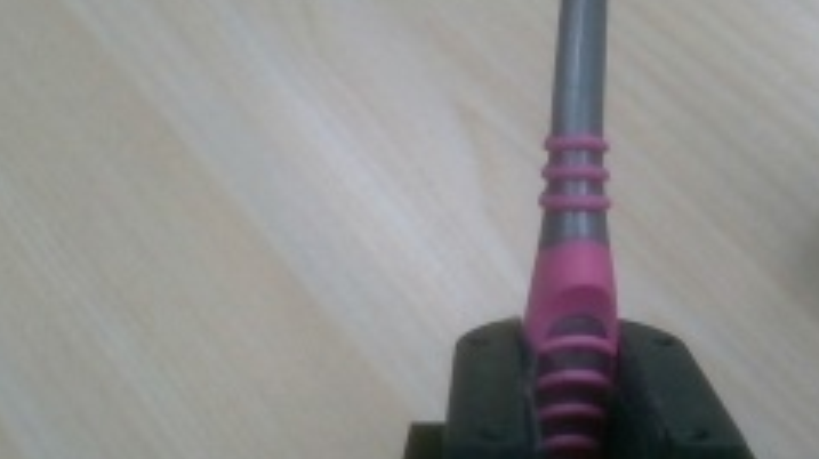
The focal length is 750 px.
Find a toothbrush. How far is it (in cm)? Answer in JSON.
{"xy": [570, 323], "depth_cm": 9.6}
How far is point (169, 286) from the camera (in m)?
0.202
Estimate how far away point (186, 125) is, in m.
0.219
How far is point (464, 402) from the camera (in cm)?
8.3
